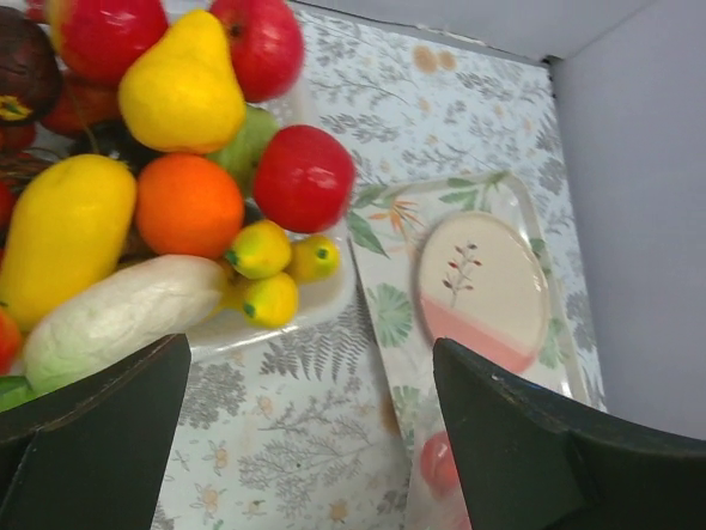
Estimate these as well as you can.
> In order to align with the leaf-patterned tray at (390, 220), should the arm translate left or right?
right
> Operator check: the yellow fruit at (181, 98) left or right of TCP?
left
> The gripper needs to line up with the orange at (188, 214); what side-to-side move does that take? In cm, please. Leave out the unit. Positive means right.
-7.9
> Exercise: find the lateral displacement from the fingertips to the white radish at (157, 298). In cm, please. Leave out the unit. Positive means right.
-9.0
> Would the gripper still be short of the leaf-patterned tray at (390, 220) after advancing 80cm in the direction it points? (yes/no)
No.
> With 5.7cm more along my pointing direction, would I still be short of the white radish at (157, 298)? (yes/no)
Yes.
